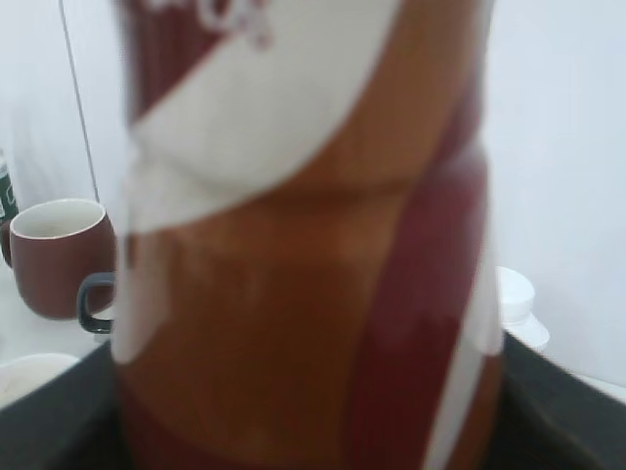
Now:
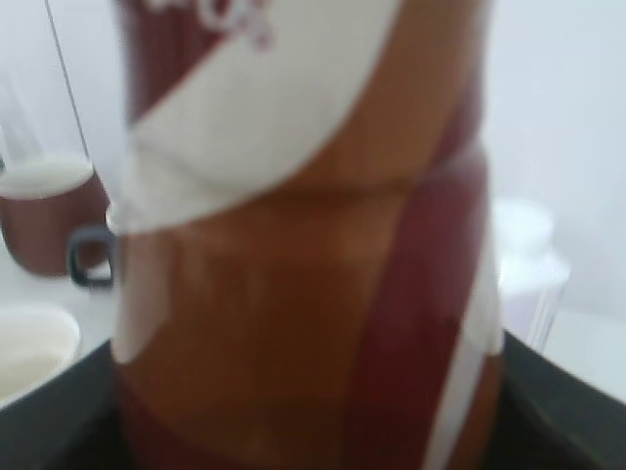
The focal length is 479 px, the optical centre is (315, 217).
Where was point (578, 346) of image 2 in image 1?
hidden
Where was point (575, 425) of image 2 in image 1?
on the gripper
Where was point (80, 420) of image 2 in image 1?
on the gripper
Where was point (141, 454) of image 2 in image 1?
on the gripper
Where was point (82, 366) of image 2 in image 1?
on the gripper
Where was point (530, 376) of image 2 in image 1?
on the gripper
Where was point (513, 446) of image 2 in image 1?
on the gripper
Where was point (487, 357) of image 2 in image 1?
on the gripper
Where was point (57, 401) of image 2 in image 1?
on the gripper
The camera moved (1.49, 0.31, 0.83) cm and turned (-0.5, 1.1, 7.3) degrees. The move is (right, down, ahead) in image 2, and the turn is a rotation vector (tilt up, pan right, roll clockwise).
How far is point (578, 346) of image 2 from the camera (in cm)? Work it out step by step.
In image 1: hidden, so can't triangulate
Estimated depth ≈ 34.2 cm
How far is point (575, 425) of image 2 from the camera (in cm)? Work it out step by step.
In image 1: it moves with the camera, so can't triangulate
Estimated depth ≈ 6.3 cm
